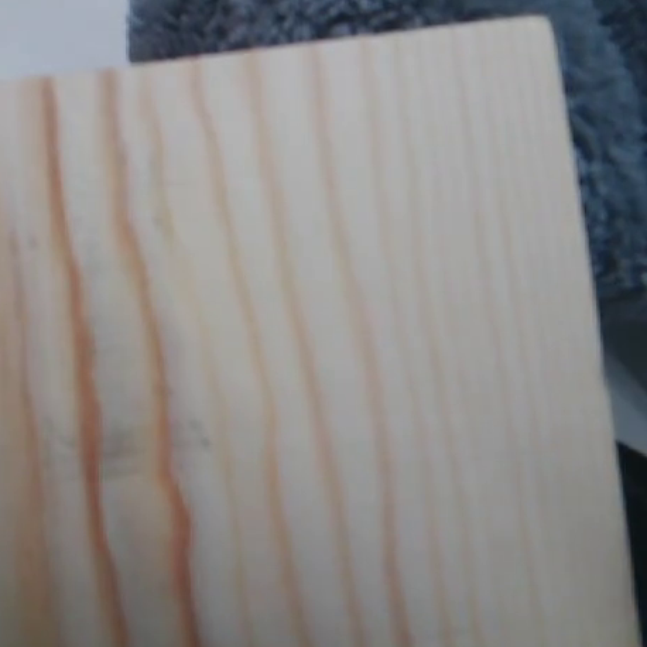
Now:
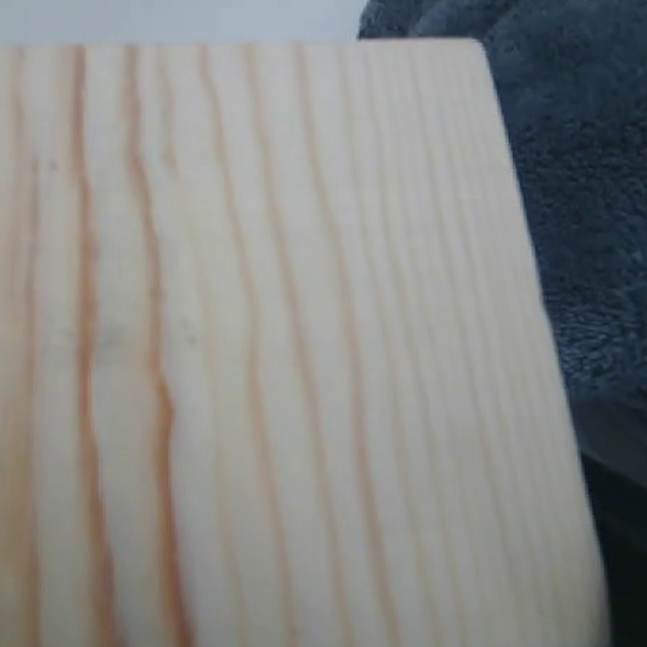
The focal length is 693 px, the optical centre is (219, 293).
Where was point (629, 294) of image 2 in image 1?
out of view
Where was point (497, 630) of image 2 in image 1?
on the gripper
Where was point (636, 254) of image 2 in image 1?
out of view
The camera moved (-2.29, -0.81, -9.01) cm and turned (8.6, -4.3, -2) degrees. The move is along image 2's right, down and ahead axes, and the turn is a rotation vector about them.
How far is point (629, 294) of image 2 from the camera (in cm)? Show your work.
Same point in image 1: out of view, so can't triangulate
Depth ~ 16.5 cm
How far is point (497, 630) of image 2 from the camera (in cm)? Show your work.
Same point in image 1: it moves with the camera, so can't triangulate
Depth ~ 5.5 cm
